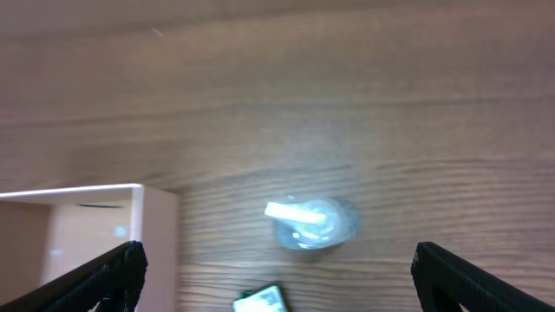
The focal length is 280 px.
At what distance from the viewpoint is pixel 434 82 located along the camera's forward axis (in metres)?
0.389

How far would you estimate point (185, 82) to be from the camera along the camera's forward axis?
1.402ft

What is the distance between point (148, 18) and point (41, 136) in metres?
0.250

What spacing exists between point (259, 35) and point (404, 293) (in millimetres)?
406

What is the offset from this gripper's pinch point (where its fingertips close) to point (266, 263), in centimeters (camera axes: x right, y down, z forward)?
(-1.0, 10.2, 25.6)

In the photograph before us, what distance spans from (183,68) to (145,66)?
0.064 meters

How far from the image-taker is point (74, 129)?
426 millimetres

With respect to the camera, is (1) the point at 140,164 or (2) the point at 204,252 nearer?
(2) the point at 204,252

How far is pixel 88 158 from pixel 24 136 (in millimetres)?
120

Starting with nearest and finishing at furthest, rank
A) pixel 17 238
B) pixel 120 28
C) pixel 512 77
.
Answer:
1. pixel 17 238
2. pixel 512 77
3. pixel 120 28

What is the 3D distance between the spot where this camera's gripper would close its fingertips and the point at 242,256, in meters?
0.280

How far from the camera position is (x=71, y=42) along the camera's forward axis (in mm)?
468

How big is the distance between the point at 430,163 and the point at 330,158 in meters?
0.128

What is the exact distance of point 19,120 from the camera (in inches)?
17.27

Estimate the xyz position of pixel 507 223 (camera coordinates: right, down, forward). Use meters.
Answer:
(0.281, 0.083, 0.336)

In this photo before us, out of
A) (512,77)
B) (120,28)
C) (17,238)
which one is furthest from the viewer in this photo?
(120,28)

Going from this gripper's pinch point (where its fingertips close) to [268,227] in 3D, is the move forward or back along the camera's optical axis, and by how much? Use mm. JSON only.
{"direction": "forward", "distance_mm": 267}

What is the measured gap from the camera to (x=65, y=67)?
0.457m

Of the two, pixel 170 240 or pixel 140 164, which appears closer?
pixel 170 240

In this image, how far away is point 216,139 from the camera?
1.309 ft

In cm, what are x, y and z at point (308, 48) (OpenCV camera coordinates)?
(5.0, -15.9, 42.2)

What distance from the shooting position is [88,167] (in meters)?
0.406

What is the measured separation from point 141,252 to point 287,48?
38.9cm

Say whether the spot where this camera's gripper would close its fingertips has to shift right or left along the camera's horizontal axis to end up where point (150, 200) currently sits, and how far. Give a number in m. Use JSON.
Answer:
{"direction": "left", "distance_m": 0.136}

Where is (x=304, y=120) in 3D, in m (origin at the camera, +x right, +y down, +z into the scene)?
(0.042, -0.048, 0.394)

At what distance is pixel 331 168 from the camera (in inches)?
14.68

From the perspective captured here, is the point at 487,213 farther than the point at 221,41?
No
